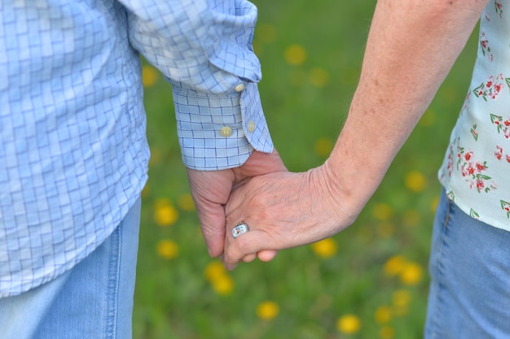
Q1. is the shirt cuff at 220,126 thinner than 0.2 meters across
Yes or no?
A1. yes

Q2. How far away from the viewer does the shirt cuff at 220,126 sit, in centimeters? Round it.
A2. 117

